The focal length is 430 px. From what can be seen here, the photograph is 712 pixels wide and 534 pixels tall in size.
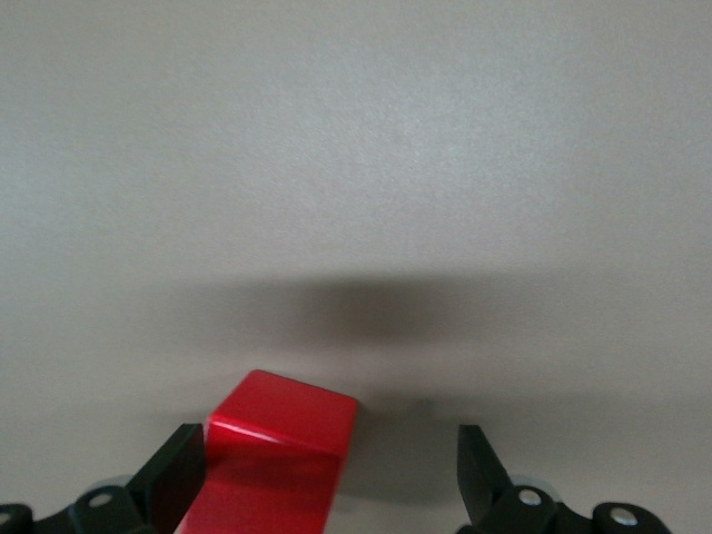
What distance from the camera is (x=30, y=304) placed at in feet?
0.629

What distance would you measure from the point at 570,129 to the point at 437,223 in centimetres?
6.4

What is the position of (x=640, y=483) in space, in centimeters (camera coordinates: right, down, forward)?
(12.4, 9.3, 18.8)

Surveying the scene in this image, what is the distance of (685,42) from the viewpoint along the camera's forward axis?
166 millimetres

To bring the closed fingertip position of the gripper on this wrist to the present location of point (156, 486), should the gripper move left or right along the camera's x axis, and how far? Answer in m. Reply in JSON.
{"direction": "left", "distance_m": 0.044}

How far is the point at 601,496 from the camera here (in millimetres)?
190

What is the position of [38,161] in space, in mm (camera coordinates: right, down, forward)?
(-138, -47, 184)

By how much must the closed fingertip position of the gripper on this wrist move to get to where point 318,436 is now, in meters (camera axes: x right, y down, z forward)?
(-0.004, -0.004, -0.012)

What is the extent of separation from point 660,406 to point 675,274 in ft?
0.189

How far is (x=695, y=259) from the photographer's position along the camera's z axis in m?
0.176

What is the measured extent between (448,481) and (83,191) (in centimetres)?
20.5

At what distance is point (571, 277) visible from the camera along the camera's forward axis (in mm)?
179

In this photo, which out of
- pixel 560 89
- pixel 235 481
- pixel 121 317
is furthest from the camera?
pixel 121 317

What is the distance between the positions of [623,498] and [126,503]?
0.654 feet

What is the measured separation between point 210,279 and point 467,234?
11.1cm

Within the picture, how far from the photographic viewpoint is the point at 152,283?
0.616ft

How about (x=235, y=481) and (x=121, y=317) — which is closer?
(x=235, y=481)

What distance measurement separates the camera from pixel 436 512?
0.639 ft

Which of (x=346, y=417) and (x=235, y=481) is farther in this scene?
(x=346, y=417)

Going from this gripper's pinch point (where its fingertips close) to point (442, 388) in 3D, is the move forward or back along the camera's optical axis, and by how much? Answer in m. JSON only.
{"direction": "forward", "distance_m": 0.023}

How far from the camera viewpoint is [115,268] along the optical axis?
18.8 cm

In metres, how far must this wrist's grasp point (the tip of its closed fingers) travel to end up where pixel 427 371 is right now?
0.050

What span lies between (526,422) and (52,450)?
0.218 metres

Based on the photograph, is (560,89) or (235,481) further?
(560,89)

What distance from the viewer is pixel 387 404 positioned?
0.190m

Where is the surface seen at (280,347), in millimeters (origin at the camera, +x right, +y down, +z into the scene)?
(-34, 33, 189)

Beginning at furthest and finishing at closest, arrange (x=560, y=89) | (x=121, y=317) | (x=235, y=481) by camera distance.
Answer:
(x=121, y=317) → (x=560, y=89) → (x=235, y=481)
